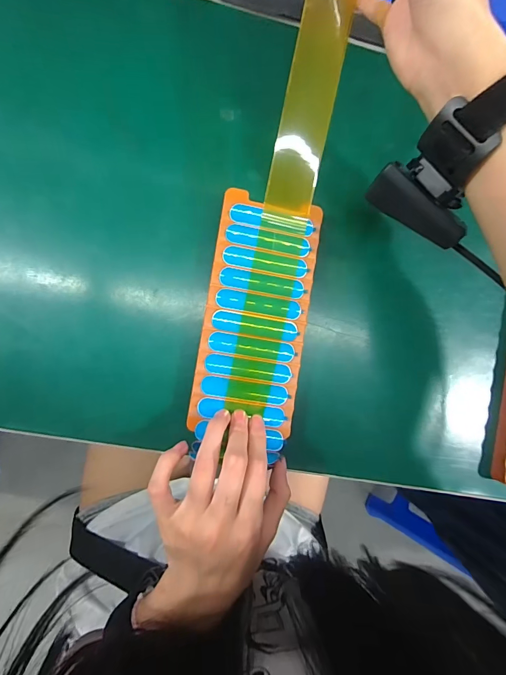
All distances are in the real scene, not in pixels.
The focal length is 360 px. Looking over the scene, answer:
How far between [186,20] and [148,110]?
7.6cm

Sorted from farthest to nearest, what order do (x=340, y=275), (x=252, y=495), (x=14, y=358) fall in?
(x=340, y=275)
(x=14, y=358)
(x=252, y=495)

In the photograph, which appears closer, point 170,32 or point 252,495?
point 252,495

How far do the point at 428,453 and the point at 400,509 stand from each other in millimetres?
779

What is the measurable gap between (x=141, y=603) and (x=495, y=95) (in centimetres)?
36.5

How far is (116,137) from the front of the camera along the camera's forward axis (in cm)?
26.6

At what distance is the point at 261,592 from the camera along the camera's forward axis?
0.319m

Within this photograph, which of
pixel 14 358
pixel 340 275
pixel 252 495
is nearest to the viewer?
pixel 252 495

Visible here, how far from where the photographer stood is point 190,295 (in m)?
0.271

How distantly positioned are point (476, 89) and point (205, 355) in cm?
21.6

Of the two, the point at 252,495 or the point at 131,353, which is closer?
the point at 252,495

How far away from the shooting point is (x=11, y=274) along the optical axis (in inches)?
9.83

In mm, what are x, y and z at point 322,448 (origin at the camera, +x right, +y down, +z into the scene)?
(54, 86, 278)

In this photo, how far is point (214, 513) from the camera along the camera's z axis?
213 mm

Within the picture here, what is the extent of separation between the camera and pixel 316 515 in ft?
1.691

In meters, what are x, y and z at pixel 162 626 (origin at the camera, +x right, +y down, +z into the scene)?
(-0.055, 0.175, 0.217)

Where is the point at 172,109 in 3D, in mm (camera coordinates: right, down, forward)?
(-62, -175, 274)

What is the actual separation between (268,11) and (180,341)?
263 millimetres

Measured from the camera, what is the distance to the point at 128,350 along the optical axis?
25.9cm

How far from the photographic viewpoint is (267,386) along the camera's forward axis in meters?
0.255

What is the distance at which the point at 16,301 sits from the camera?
25.0cm

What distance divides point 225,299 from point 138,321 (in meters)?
0.066
